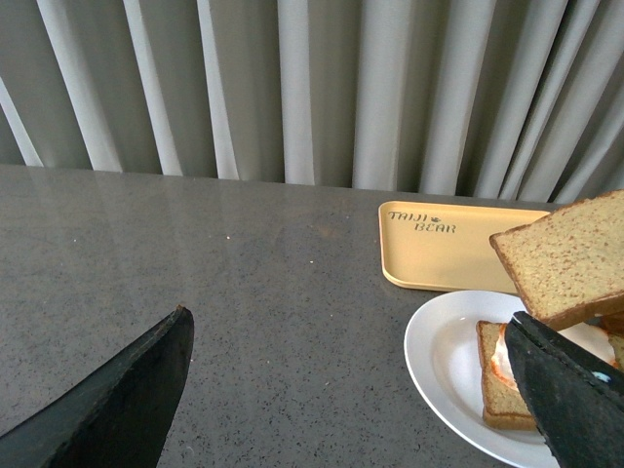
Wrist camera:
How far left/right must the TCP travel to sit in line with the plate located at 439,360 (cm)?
right: 11.7cm
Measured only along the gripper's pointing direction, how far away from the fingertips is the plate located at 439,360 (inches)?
~7.6in
